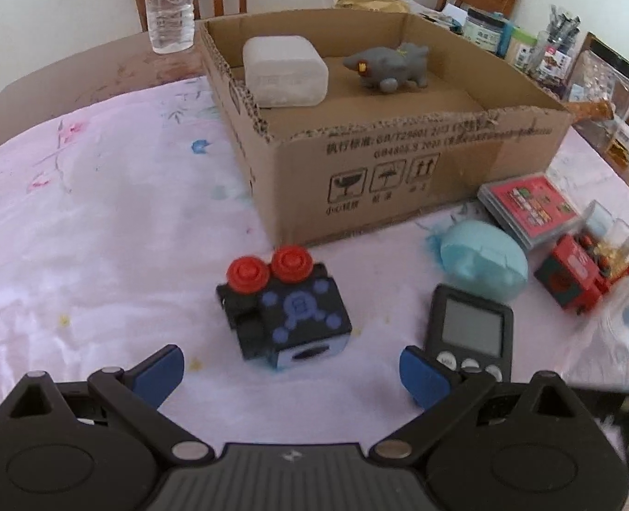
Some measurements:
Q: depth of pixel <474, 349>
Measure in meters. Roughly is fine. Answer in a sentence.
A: It's about 0.16 metres away.
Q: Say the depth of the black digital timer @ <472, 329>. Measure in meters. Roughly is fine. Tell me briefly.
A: Approximately 0.17 metres.
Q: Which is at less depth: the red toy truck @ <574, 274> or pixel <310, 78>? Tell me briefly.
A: The red toy truck @ <574, 274>.
